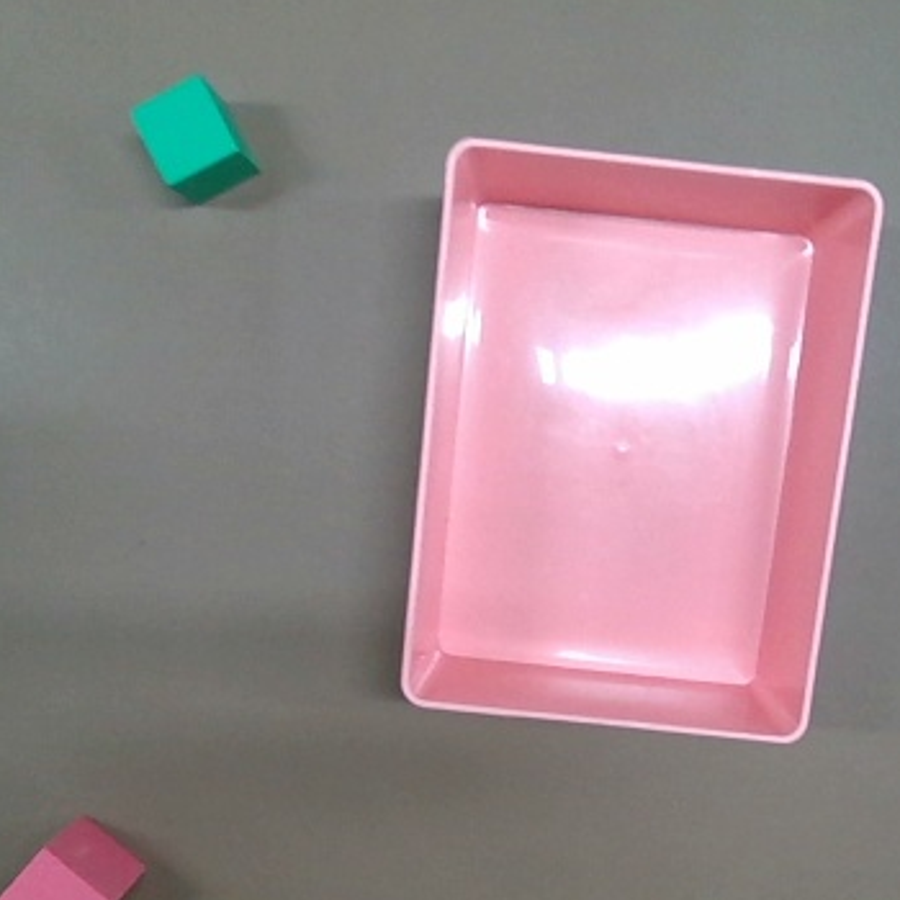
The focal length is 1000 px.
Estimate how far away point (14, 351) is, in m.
0.657
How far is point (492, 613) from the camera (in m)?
0.682
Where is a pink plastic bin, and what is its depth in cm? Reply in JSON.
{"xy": [649, 333], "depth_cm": 65.3}
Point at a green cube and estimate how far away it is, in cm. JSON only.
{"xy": [186, 127], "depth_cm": 58.9}
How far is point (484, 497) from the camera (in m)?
0.671
